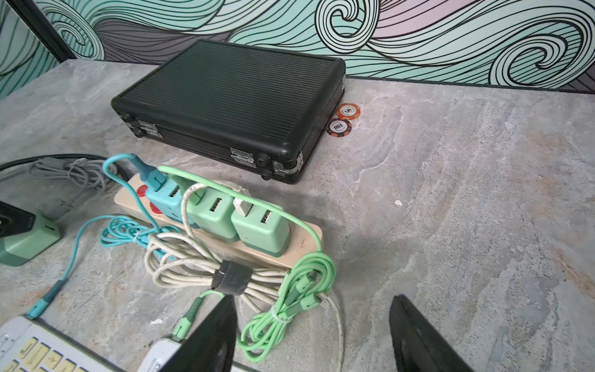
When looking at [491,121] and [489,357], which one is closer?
[489,357]

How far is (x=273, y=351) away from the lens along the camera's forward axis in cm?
21.1

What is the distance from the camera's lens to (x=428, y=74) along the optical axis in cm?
43.2

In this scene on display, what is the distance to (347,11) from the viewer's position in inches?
15.65

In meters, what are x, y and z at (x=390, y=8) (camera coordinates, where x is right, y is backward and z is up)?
(0.159, -0.377, 0.281)

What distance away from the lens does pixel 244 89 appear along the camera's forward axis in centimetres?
33.6

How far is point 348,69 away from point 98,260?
48.3 cm

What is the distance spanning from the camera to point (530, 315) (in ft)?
0.667

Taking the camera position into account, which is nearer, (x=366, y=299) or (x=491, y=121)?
(x=366, y=299)

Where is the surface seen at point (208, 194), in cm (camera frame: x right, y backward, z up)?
(-7.8, -21.3, -0.6)

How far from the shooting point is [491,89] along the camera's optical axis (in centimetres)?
38.8

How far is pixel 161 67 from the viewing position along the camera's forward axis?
39.1 centimetres

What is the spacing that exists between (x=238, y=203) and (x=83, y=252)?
0.225 m

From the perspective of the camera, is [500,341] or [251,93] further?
[251,93]

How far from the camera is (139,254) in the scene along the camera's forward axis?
275 millimetres

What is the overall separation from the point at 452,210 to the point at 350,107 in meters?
0.217

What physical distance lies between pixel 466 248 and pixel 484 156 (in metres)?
0.144

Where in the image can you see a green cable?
(187,316)
